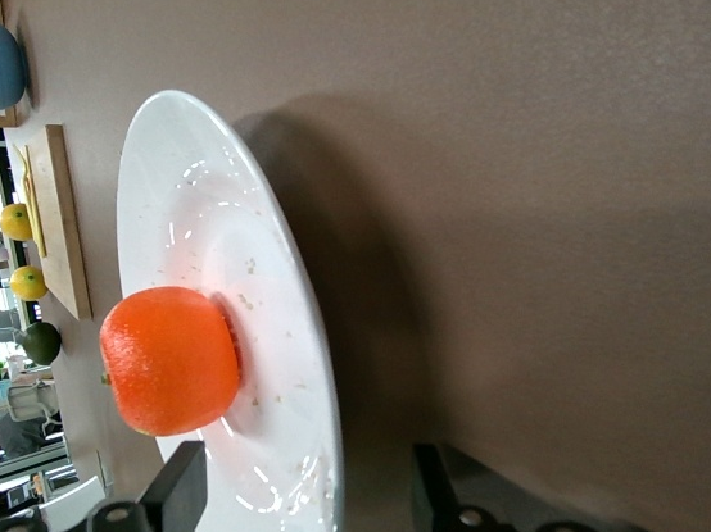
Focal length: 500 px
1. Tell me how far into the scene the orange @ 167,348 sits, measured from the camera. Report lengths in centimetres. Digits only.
22.5
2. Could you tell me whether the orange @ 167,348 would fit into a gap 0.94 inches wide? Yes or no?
No.
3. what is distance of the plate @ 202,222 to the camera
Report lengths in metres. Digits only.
0.252
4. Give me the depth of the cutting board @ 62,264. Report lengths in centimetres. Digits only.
65.8
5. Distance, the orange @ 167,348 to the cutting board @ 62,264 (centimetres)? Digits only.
52.7
